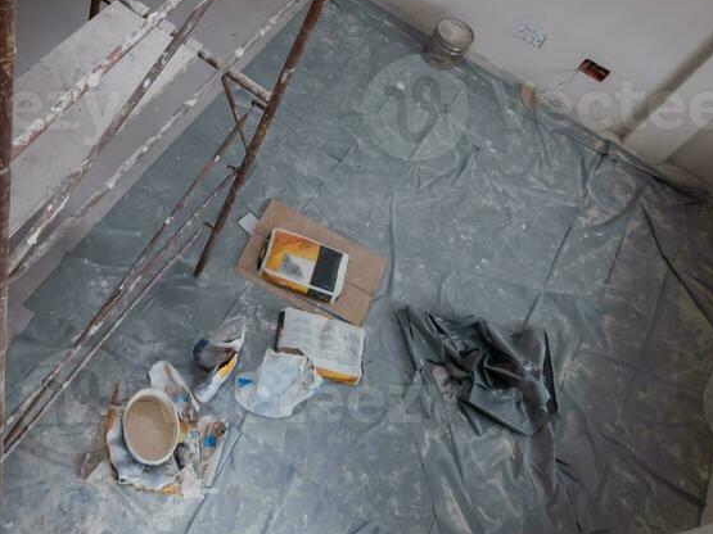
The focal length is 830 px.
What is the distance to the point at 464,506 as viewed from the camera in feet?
14.1

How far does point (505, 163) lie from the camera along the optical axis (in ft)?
18.0

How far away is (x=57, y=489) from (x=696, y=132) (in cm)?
427

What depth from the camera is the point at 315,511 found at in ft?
13.1

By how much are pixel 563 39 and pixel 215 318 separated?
2.92 meters

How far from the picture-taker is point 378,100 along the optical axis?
538cm

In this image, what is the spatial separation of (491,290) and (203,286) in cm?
164

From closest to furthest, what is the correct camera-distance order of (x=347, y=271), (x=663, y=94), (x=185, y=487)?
(x=185, y=487)
(x=347, y=271)
(x=663, y=94)

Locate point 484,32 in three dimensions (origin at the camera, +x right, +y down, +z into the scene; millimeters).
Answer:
(822, -1587, 5705)

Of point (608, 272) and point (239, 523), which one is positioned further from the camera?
point (608, 272)

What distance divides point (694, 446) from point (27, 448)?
11.0 feet

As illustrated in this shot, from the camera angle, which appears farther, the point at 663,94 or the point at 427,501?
the point at 663,94

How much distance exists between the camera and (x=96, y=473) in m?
3.67

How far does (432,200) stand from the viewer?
5149 millimetres

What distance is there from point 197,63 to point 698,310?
3181 mm

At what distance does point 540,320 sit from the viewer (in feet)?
16.3

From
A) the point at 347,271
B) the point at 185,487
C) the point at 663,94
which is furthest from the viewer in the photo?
the point at 663,94

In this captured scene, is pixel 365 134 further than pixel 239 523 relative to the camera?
Yes

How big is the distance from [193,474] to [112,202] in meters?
1.49

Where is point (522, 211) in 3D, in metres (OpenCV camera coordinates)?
(0.94, -0.37, 5.34)

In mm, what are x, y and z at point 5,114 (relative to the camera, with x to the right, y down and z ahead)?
(-685, -294, 1497)

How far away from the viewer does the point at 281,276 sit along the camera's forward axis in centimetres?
441

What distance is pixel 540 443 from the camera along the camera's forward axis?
4.59m
